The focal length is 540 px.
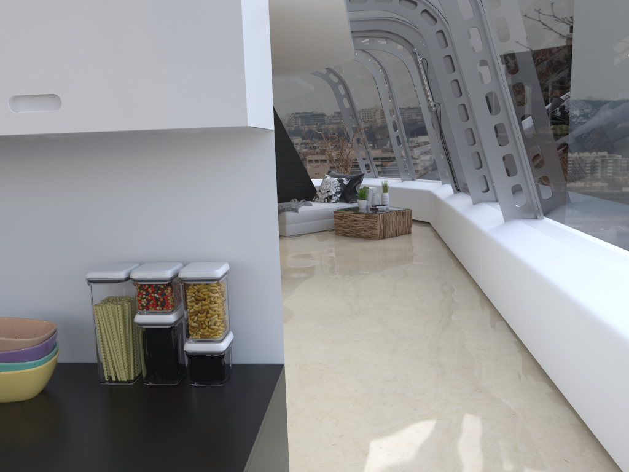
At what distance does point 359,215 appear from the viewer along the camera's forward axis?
340 inches

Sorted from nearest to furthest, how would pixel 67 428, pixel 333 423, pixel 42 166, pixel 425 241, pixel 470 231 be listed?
pixel 67 428 < pixel 42 166 < pixel 333 423 < pixel 470 231 < pixel 425 241

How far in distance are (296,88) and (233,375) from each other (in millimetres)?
10787

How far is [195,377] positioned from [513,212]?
171 inches

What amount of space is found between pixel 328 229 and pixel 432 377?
19.9 ft

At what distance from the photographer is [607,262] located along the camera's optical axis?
128 inches

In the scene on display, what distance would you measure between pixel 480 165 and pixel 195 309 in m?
5.84

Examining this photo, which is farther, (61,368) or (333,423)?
(333,423)

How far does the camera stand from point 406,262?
684 centimetres

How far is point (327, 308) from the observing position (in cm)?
501

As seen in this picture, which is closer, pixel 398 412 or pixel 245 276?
pixel 245 276

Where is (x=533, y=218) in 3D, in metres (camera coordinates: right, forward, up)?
(2.06, 5.12, 0.16)

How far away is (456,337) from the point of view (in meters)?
4.16

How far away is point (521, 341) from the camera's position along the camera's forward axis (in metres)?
4.03

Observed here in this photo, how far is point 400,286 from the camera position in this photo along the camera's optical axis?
18.7 feet

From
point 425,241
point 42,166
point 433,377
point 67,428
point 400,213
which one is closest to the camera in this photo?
point 67,428

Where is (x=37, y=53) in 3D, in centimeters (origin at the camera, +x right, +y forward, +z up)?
(-59, 116, 39)

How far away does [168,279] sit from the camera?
1.40 metres

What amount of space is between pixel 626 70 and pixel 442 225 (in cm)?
540

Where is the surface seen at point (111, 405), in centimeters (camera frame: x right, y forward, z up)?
(-50, 135, -42)

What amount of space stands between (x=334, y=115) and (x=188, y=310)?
35.7 feet

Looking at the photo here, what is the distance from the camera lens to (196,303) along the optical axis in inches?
55.5

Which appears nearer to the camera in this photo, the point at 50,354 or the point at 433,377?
the point at 50,354
